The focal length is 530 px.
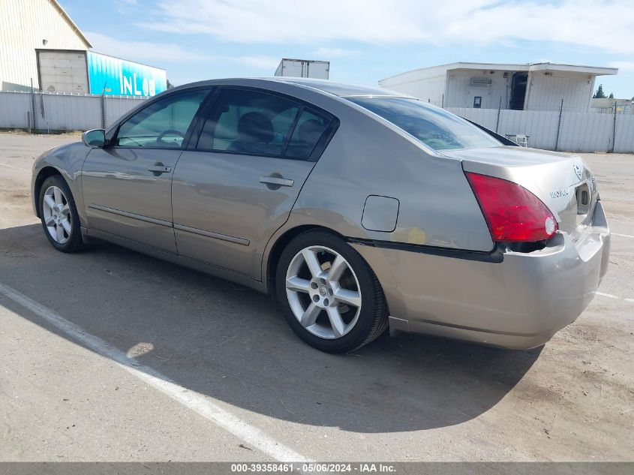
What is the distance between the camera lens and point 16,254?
5059 millimetres

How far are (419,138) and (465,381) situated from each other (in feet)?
4.78

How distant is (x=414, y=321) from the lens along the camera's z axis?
115 inches

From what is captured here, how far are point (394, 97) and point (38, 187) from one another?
3.78 metres

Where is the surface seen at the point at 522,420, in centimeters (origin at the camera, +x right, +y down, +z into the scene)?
(105, 94, 269)

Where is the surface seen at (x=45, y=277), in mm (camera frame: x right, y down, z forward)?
(-2306, 338, 4469)

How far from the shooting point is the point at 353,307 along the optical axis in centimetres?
331

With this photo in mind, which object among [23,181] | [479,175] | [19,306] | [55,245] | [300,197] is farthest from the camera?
[23,181]

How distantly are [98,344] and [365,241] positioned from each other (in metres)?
1.80

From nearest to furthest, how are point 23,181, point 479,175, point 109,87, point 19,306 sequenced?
point 479,175, point 19,306, point 23,181, point 109,87

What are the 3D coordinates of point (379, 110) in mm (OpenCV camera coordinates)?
(401, -816, 3389)

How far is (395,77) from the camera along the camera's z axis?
127 ft

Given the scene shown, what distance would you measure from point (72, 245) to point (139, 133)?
142 centimetres

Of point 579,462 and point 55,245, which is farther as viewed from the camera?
point 55,245

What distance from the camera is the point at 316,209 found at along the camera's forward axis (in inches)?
124

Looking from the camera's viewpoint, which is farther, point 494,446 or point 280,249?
point 280,249

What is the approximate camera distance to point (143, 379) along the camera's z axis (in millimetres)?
2920

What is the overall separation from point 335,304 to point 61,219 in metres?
3.28

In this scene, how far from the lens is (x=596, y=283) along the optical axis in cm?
296

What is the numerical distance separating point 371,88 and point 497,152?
3.94 feet

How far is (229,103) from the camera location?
3.87m

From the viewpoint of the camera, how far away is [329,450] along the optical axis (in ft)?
7.84

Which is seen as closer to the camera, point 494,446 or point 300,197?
point 494,446
